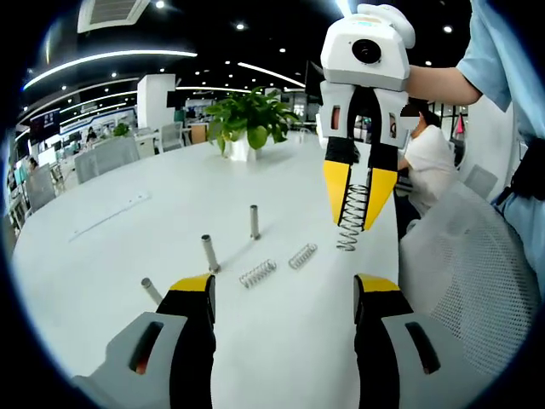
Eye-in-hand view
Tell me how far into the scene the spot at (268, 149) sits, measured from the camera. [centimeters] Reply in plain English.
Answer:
Relative to the camera, the spot at (268, 149) sits at a depth of 95.0 centimeters.
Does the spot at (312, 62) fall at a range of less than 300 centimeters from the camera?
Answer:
yes
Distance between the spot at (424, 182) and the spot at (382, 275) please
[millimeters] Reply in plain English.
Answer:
The 3D distance between the spot at (424, 182) and the spot at (382, 275) comes to 740 millimeters.
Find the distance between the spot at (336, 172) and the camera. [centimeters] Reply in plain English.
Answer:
The z-distance from the camera to the spot at (336, 172) is 13.1 centimeters.
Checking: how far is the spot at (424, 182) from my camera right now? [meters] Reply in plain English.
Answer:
Along the camera's viewing axis, the spot at (424, 182) is 0.667 meters out.
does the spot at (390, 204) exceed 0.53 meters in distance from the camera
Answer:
no
